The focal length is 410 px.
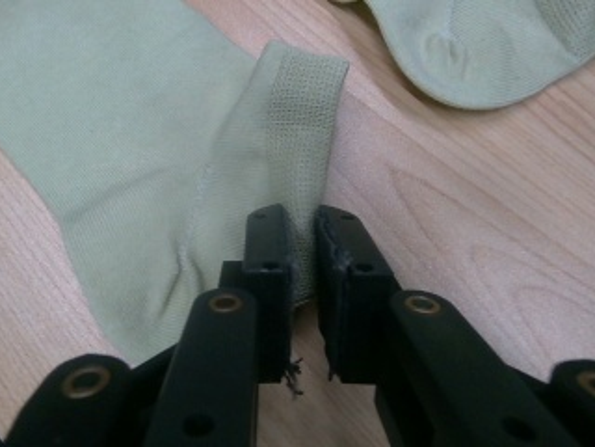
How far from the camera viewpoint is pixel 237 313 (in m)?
0.068

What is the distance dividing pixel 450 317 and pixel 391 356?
0.041 ft

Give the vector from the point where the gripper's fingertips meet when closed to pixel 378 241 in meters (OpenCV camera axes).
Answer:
(0.025, -0.001, 0.005)

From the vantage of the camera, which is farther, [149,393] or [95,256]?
[95,256]

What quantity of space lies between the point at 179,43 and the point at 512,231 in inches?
4.69

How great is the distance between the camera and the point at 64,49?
12.9cm

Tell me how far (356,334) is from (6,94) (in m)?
0.130

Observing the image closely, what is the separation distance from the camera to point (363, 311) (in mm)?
77

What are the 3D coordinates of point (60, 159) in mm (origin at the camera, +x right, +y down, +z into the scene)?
(-72, -20, 116)

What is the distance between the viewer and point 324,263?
8.8 cm

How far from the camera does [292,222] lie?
0.099 meters

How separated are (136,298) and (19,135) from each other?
6.6 cm

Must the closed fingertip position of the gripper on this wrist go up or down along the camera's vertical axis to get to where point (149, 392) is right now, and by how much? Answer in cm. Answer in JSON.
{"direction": "down", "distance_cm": 2.0}

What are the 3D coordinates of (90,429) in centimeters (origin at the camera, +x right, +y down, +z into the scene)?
(-2.6, 2.6, 4.9)

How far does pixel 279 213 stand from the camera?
0.317 ft

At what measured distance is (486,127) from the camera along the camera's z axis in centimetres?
13.0

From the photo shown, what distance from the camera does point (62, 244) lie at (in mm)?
111

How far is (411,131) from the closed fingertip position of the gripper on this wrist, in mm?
53

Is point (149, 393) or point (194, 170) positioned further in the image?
point (194, 170)

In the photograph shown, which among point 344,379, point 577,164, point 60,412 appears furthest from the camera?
point 577,164

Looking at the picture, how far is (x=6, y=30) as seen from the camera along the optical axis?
0.129 metres

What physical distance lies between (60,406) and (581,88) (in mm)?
163

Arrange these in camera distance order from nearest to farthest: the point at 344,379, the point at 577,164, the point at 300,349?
1. the point at 344,379
2. the point at 300,349
3. the point at 577,164

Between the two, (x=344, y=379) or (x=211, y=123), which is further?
(x=211, y=123)

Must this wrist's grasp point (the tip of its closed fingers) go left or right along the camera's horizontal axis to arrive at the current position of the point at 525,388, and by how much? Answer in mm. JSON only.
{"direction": "right", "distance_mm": 31}

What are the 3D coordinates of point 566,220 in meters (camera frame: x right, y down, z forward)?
(0.077, -0.001, 0.123)

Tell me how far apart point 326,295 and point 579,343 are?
0.076 metres
